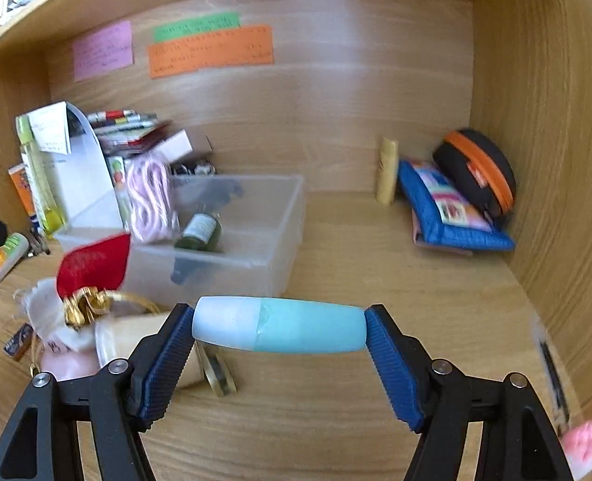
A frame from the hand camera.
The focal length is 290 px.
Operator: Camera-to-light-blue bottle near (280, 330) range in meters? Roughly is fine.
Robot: Its depth is about 0.11 meters.
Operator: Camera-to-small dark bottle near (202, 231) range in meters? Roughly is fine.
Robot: Its depth is about 0.29 meters.
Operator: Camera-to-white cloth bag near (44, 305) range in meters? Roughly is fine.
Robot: Its depth is about 0.17 meters.
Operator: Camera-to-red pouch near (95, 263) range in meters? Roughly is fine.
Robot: Its depth is about 0.18 meters.
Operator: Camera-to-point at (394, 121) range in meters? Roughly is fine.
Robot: Its depth is about 0.40 meters.
